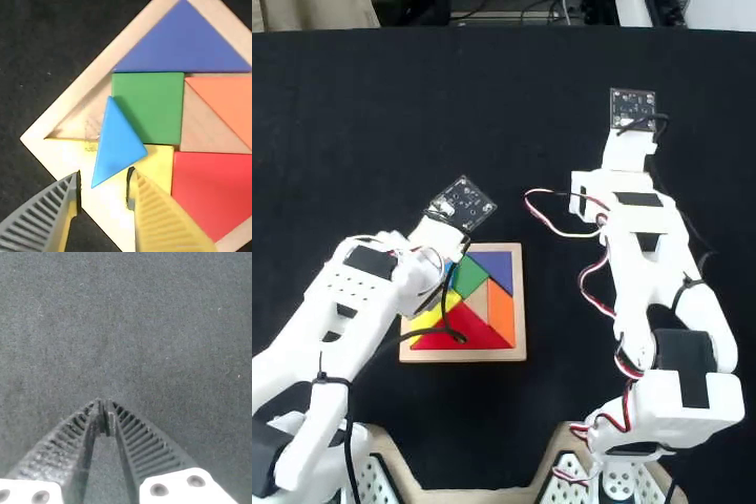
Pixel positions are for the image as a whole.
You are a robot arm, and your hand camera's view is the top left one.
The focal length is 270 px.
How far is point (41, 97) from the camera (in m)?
0.156
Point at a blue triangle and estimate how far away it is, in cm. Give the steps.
Location: (116, 142)
Edge pixels: (99, 141), (145, 149)
Size in pixels = √((145 - 99)² + (149 - 141)²) = 47 px
True size ≈ 2.4 cm
Depth = focal length · true size / size in pixels = 270 · 2.4 / 47 = 13.8 cm
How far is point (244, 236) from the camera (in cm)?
13.7
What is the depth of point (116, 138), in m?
0.135
